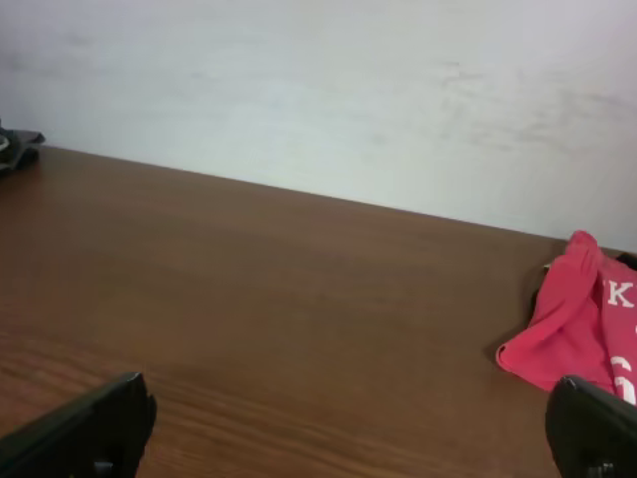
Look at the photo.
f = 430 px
From the viewpoint of this photo, point [539, 39] is 18.9 inches away.
The camera's distance to point [179, 154] comes out to 26.9 inches.
Point [136, 29] is at a depth of 24.0 inches.
From the camera's viewpoint, the closer of point [181, 173] and point [418, 371] is point [418, 371].
Point [243, 287] sits 16.9 inches from the camera.
